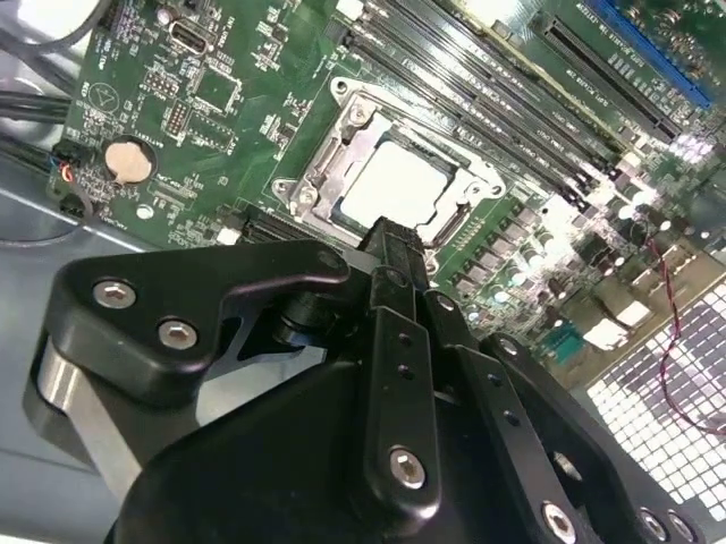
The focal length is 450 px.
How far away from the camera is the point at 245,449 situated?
0.209ft

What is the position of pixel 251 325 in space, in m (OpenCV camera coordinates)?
(-0.024, 0.013, 0.100)

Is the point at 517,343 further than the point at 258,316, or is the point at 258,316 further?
the point at 517,343

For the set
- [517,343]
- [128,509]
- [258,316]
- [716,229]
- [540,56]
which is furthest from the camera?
[716,229]

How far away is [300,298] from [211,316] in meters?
0.031

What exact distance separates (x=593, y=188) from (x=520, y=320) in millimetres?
98

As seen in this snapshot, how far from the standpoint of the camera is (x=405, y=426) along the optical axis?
7.2 centimetres

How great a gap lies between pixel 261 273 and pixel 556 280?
0.221 meters

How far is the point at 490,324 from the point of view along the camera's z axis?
287mm

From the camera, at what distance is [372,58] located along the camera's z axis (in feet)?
0.629

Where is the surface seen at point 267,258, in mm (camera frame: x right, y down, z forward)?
(-21, -2, 101)

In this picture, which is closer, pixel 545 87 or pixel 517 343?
pixel 517 343

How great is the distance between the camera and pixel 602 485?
8.9cm

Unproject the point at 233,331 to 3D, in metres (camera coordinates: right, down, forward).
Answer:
(-0.027, 0.013, 0.096)

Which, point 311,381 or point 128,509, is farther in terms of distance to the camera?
point 311,381

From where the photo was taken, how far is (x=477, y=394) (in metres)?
0.089

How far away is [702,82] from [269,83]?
7.81 inches

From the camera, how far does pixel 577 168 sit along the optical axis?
0.740 ft

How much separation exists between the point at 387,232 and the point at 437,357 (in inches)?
2.26

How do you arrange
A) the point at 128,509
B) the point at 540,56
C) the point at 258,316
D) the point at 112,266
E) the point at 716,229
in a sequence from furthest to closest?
the point at 716,229, the point at 540,56, the point at 258,316, the point at 112,266, the point at 128,509

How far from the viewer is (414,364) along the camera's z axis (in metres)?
0.089

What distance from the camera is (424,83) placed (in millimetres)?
200

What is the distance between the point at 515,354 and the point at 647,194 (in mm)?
177
